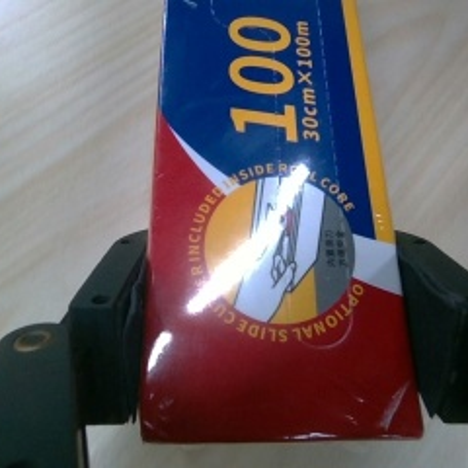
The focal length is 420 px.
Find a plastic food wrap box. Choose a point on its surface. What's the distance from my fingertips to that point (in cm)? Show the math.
Where the fingertips would meet: pixel (264, 262), depth ≈ 11.4 cm
Plastic food wrap box: pixel (277, 359), depth ≈ 7.7 cm
Forward = object depth - fingertip depth = 7.7 - 11.4 = -3.7 cm
Right of the fingertips ≈ -0.1 cm
Down from the fingertips ≈ 1.5 cm
Total distance = √(forward² + right² + down²) = √((-3.7)² + (-0.1)² + 1.5²) = 4.0 cm
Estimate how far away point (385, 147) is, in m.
0.160
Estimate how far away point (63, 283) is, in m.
0.132
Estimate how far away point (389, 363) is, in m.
0.077
